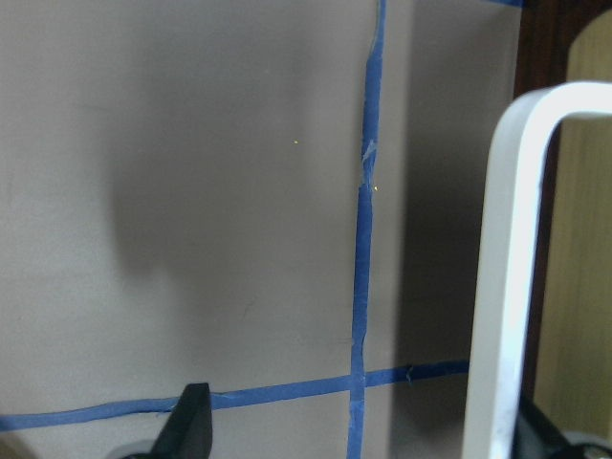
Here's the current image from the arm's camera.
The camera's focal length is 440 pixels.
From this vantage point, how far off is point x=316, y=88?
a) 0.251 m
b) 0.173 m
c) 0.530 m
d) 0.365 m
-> a
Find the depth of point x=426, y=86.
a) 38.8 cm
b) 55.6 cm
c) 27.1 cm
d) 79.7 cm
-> c
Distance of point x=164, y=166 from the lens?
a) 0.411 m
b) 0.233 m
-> b
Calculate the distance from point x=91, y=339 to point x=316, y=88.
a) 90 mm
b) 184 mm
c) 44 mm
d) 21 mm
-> b
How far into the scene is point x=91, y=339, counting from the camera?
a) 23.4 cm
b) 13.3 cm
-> a
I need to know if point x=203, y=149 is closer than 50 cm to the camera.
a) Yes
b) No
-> a
